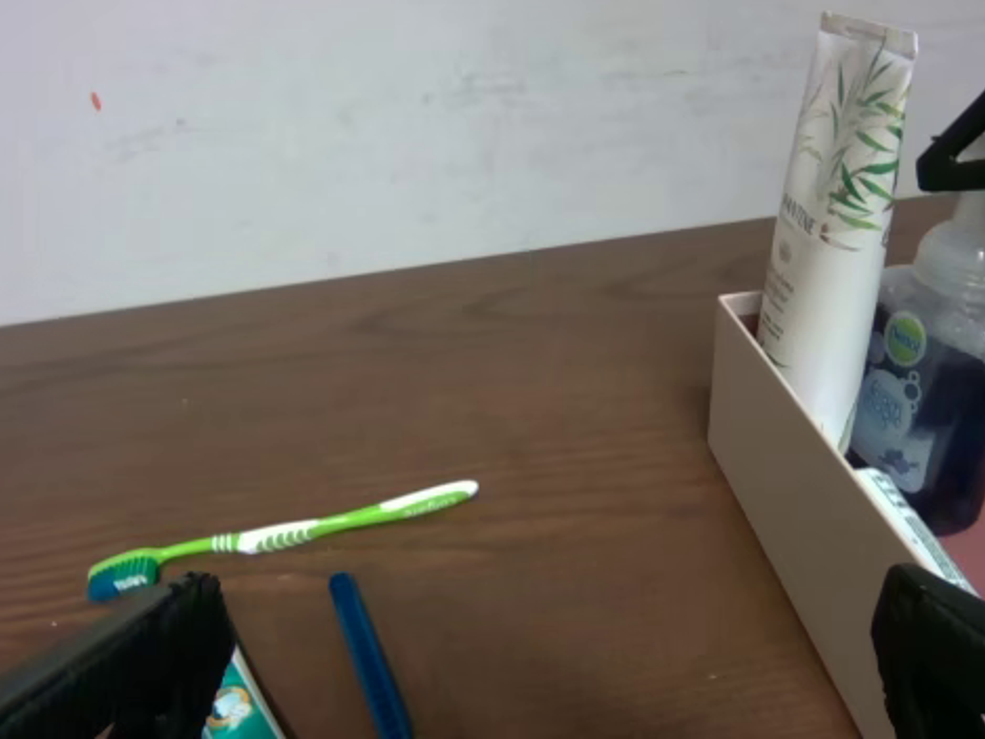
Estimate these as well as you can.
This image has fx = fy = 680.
Would the white plastic tube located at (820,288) have to move leftward in the picture to reach its centre?
Yes.
If this image were rotated 180 degrees, which side of the white plastic tube would the gripper be on, left or right?
Right.
